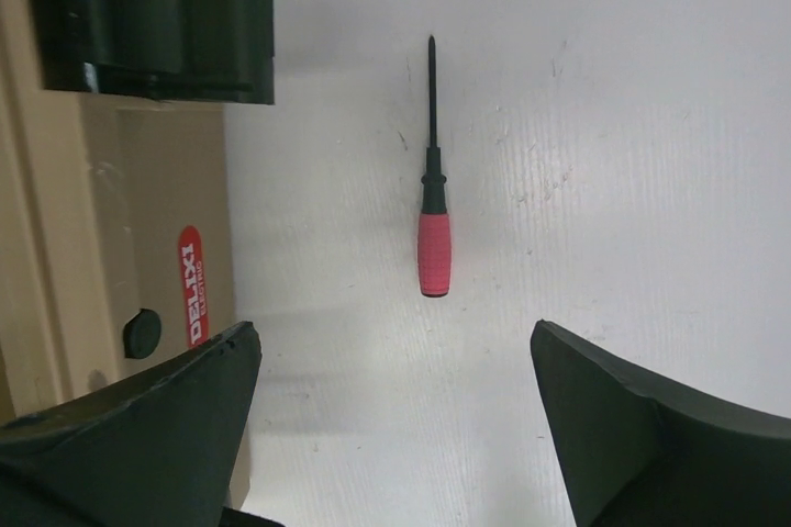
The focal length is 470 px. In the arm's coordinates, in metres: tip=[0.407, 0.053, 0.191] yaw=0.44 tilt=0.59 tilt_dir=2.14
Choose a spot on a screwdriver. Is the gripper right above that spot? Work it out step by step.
Screwdriver: at (433, 247)
Going straight down, the gripper lands at: (419, 217)
Error right in the picture ≈ 0.009 m
Error up in the picture ≈ -0.018 m
Picture right, in the arm's axes = (cos(yaw), sin(yaw)) = (cos(0.44), sin(0.44)) = (0.905, 0.426)
Picture up, in the arm's axes = (-sin(yaw), cos(yaw)) = (-0.426, 0.905)
Move = error right × picture right + error up × picture up = 0.009 × (0.905, 0.426) + (-0.018) × (-0.426, 0.905) = (0.016, -0.012) m
Target = tip + move = (0.407, 0.053) + (0.016, -0.012) = (0.423, 0.041) m
Length of the move = √(0.016² + (-0.012)²) = 0.02000 m
Lined up (within 0.02 m)? 0.02000 ≥ 0.02, so no
